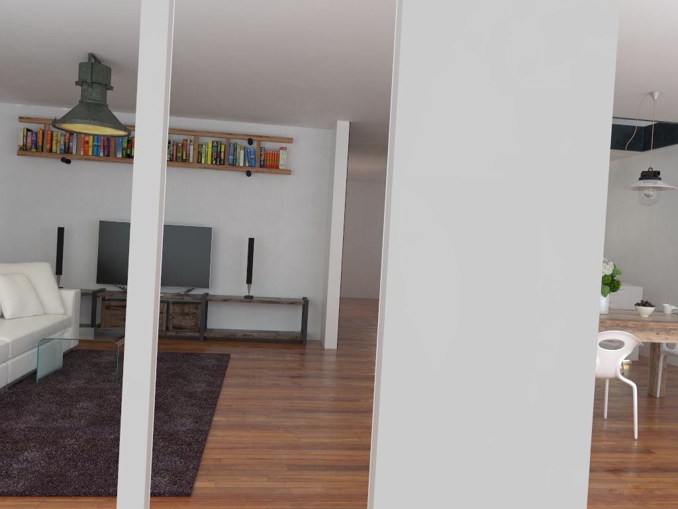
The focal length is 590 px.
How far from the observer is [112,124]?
174 inches

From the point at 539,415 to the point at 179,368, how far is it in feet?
11.9

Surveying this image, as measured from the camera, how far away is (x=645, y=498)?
291 centimetres

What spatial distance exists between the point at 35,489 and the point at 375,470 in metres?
1.58

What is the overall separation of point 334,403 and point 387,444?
229 centimetres

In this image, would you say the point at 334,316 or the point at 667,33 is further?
the point at 334,316

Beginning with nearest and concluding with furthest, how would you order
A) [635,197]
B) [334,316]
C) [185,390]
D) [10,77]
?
1. [185,390]
2. [10,77]
3. [334,316]
4. [635,197]

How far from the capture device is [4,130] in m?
6.51

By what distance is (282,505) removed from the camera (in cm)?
260

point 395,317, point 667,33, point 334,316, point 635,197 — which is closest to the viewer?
point 395,317

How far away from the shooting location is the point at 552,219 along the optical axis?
2092 millimetres

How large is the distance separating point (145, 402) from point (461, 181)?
4.27 feet

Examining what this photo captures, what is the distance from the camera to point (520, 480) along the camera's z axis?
2106mm

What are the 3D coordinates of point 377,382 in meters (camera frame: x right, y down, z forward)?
(0.14, 0.46, 2.09)

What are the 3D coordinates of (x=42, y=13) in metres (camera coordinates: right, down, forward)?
(-1.86, -1.51, 3.69)

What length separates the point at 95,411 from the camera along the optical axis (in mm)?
3712

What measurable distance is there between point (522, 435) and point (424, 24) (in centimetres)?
148

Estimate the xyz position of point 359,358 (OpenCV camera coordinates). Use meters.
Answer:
(0.21, 1.07, 6.01)

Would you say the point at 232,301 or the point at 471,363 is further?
the point at 232,301

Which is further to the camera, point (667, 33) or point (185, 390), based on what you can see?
point (185, 390)

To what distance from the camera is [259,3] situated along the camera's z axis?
11.0 feet

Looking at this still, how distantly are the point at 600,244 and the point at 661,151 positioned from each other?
588 cm

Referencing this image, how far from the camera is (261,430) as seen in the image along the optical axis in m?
3.60
